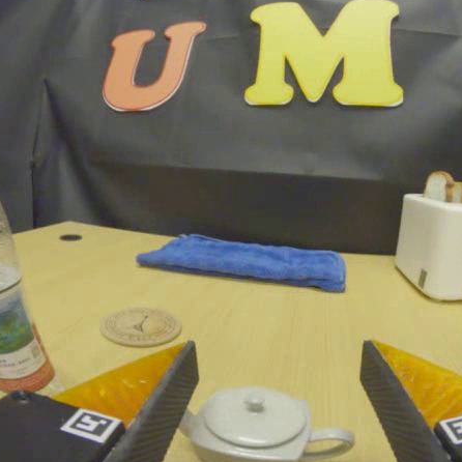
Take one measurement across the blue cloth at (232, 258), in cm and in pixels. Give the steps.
Physical span ≈ 34.2 cm
Edges: (159, 249), (345, 273)
Span in pixels = √((345 − 159)² + (273 − 249)²) = 188 px
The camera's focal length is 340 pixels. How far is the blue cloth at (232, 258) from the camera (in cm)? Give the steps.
Depth = focal length × physical span ÷ span in pixels = 340 × 34.2 ÷ 188 = 61.9 cm
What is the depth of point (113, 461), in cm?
5.5
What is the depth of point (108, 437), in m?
0.062
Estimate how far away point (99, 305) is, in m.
0.399
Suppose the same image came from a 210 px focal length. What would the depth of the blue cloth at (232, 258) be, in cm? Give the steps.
Depth = focal length × physical span ÷ span in pixels = 210 × 34.2 ÷ 188 = 38.2 cm
